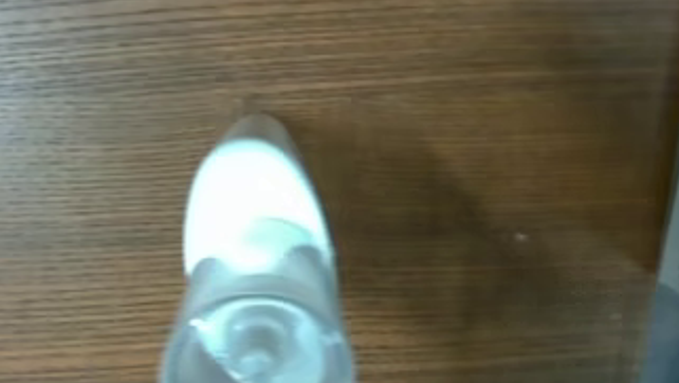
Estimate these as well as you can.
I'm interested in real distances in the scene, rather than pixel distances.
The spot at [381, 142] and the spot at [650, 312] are 124 mm apart.
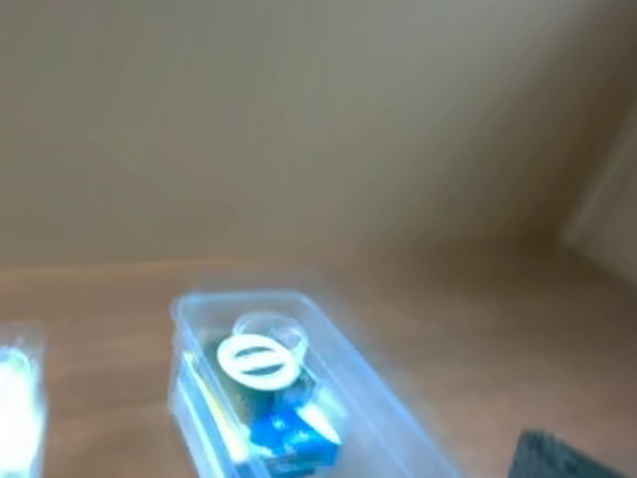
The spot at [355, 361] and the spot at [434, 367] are 206 mm apart.
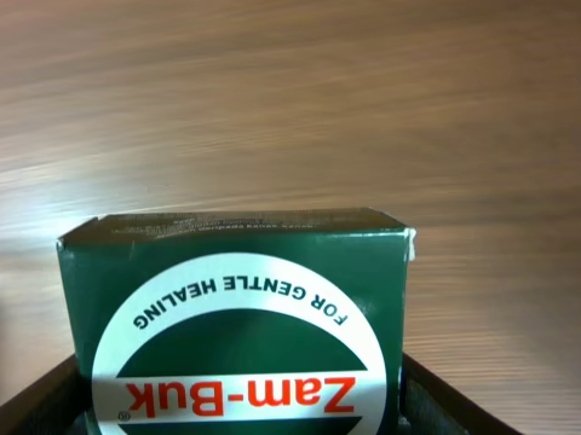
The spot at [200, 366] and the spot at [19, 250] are 266 mm apart.
